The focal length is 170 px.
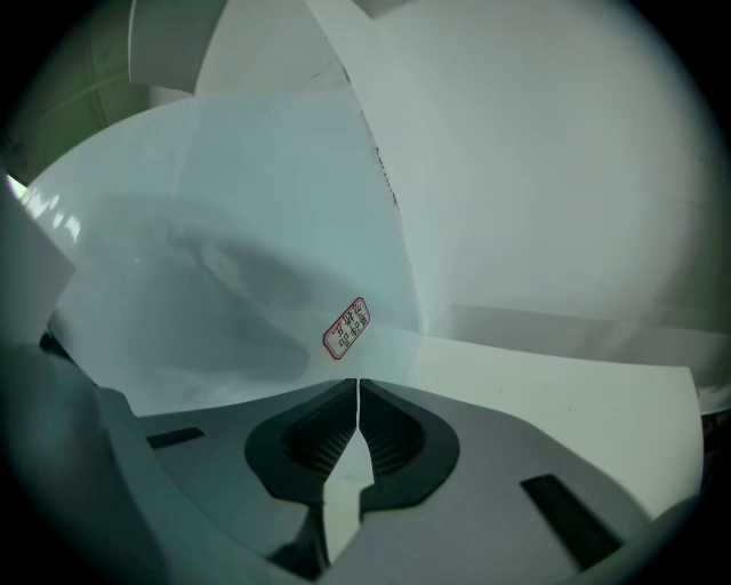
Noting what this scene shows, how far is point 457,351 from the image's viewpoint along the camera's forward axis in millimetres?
240

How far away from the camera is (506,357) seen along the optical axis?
196 mm

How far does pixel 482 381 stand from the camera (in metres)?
0.19

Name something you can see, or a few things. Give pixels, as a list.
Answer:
- small red sticker [346, 327]

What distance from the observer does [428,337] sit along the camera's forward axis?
0.28m

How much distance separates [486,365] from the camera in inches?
8.00
